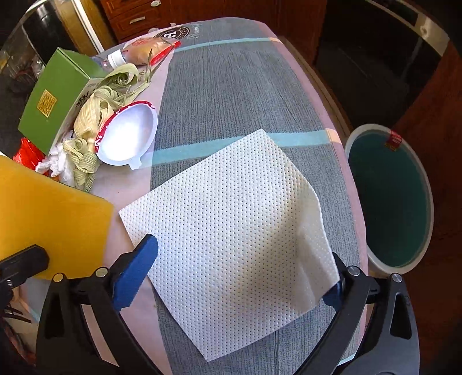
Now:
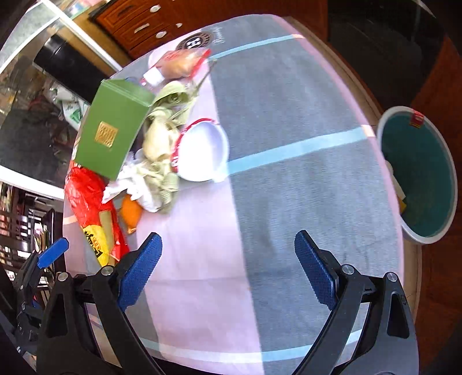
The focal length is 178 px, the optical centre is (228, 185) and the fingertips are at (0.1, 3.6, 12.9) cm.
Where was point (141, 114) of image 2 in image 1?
[80, 85]
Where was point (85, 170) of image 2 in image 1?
[31, 144]
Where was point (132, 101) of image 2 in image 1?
[76, 71]
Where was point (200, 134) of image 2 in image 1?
[133, 116]
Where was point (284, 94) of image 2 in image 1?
[238, 87]
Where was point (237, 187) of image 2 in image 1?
[156, 179]
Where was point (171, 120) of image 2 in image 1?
[114, 101]
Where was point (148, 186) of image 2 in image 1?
[69, 165]
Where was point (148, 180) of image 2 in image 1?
[70, 157]
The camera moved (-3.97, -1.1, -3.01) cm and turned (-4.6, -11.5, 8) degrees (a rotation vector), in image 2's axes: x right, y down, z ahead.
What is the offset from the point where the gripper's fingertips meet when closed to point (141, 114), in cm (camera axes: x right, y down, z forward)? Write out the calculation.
Match in image 1: (80, 85)
Lens distortion: too large to triangulate
Depth ≈ 14.6 cm
Right of the camera ≈ -8.4 cm
Down from the camera ≈ -6.9 cm
From the fingertips = (right, down, depth) − fingertips = (-8.4, -6.9, 14.6) − (0.1, 3.6, 12.9) = (-8.5, -10.5, 1.7) cm
Would the fingertips close on that exact spot? no
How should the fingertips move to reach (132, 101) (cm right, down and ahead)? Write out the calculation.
Match in image 1: (76, 71)
Lens distortion: too large to triangulate
Depth ≈ 13.6 cm
Right of the camera ≈ -9.0 cm
Down from the camera ≈ -7.9 cm
From the fingertips = (right, down, depth) − fingertips = (-9.0, -7.9, 13.6) − (0.1, 3.6, 12.9) = (-9.1, -11.5, 0.7) cm
Would the fingertips close on that exact spot? no
